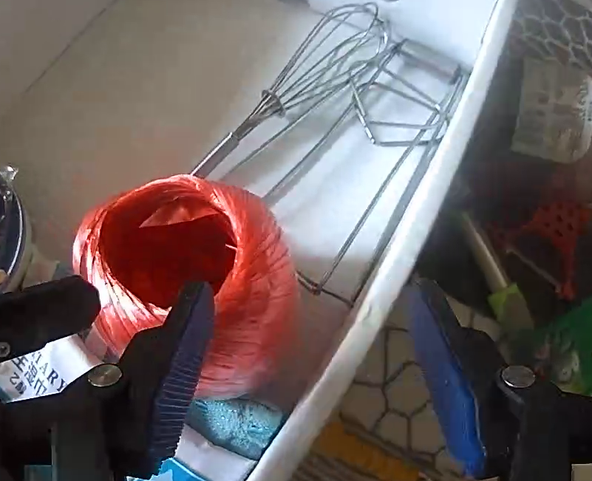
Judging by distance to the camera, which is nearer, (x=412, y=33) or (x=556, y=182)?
(x=556, y=182)

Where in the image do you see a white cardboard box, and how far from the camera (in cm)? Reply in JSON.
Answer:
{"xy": [460, 136], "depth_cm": 16.8}

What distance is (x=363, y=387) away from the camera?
9.76 inches

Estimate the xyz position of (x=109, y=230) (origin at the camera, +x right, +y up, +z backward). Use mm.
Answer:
(-81, 2, -185)

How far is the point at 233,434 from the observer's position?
20.4 cm

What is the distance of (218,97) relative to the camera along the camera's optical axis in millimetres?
297

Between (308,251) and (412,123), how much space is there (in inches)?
4.28

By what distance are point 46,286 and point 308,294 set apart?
15.9 cm

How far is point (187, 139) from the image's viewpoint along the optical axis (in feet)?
0.947

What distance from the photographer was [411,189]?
0.873ft

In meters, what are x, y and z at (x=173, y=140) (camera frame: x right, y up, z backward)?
(-0.082, 0.065, -0.289)

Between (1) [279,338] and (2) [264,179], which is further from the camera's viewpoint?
(2) [264,179]

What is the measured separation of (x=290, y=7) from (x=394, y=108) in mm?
119

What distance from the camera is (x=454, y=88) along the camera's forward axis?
280 millimetres

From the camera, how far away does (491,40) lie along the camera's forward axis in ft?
0.601

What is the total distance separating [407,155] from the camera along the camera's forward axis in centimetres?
27.6

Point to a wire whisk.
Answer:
[313, 77]

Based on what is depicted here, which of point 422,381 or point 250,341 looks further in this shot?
point 422,381

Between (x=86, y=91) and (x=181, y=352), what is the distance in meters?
0.278

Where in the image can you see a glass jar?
(572, 126)
